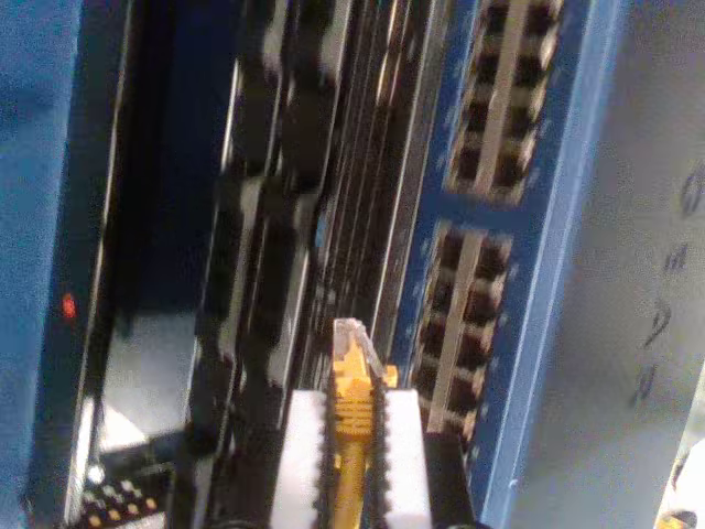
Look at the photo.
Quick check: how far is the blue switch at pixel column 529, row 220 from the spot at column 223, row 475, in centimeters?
15.2 centimeters
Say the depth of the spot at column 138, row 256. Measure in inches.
14.1 inches
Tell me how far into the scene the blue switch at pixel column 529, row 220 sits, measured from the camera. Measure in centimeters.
18.6 centimeters
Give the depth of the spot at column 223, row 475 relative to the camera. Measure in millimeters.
256 millimeters
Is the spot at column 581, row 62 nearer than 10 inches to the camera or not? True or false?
true
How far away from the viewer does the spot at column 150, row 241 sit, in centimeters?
36.1 centimeters
